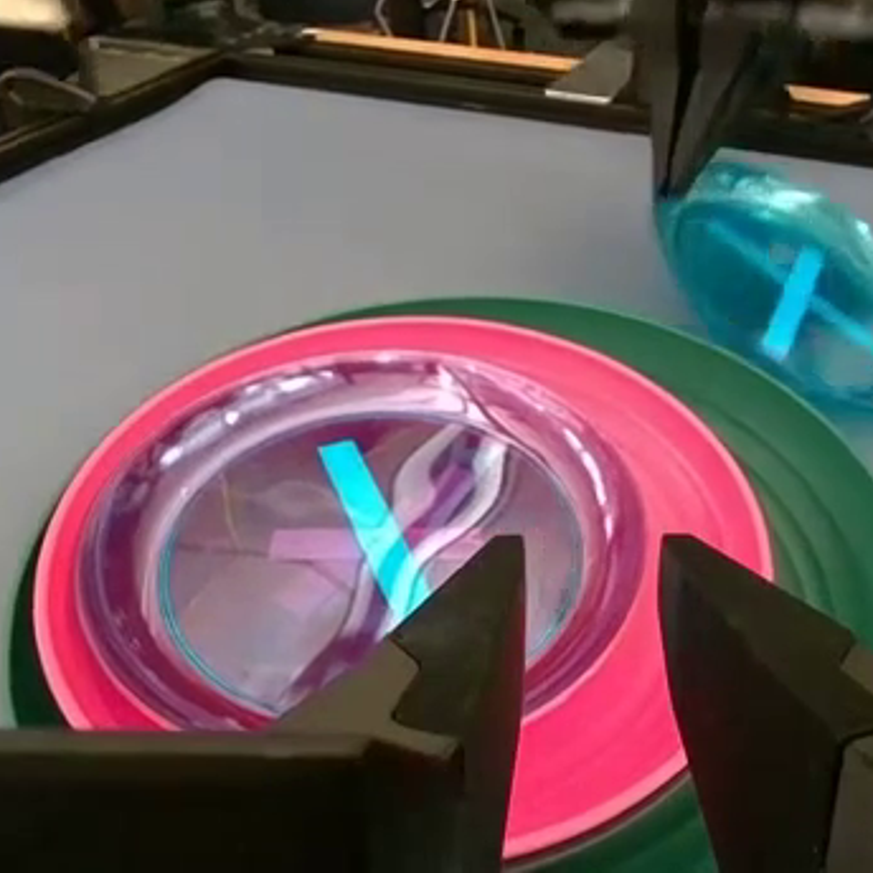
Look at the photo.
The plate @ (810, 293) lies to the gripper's right.
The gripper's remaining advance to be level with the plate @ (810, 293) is 9.3 in.
